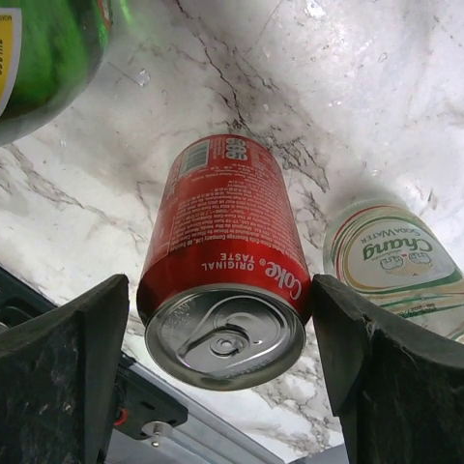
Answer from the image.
### Please say whether the Chang soda can @ (400, 267) lies to the right of the robot's hand.
A) Yes
B) No
A

### Can you tell how far the Chang soda can @ (400, 267) is from the camera?
A) 17.5cm
B) 6.2cm
C) 8.7cm
D) 12.3cm
A

### Distance of the red Coke can @ (221, 290) from the gripper fingertips?
A) 1.6cm
B) 5.5cm
C) 3.0cm
D) 0.9cm
C

